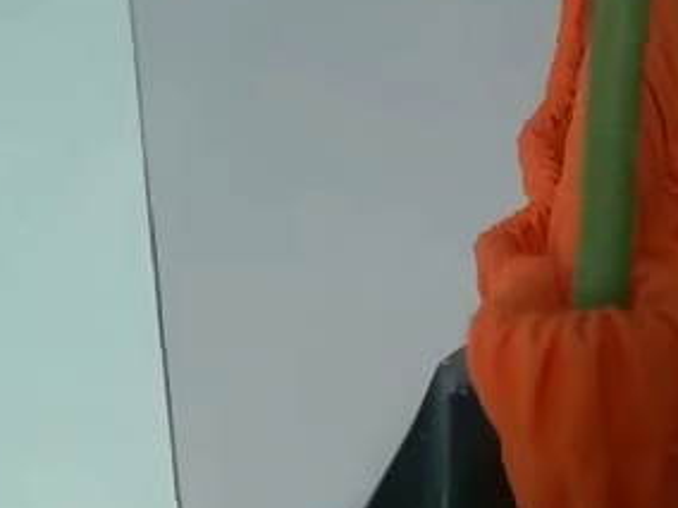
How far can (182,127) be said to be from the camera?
42.5cm

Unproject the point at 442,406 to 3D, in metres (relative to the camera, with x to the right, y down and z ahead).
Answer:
(0.008, 0.012, 0.072)

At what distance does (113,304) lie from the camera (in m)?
0.404

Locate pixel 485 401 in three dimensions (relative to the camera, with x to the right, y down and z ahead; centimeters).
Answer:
(1.0, 1.0, 6.2)

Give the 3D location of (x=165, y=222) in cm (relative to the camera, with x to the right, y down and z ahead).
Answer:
(-7.1, -1.3, 40.6)

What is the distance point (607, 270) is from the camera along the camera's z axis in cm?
6.2

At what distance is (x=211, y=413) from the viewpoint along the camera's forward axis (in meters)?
0.353

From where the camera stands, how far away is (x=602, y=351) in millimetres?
56

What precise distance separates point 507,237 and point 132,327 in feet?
1.105

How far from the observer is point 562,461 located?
0.189ft

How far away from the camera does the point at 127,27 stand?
473mm

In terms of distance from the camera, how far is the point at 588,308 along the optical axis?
0.062m

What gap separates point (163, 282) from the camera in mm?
394
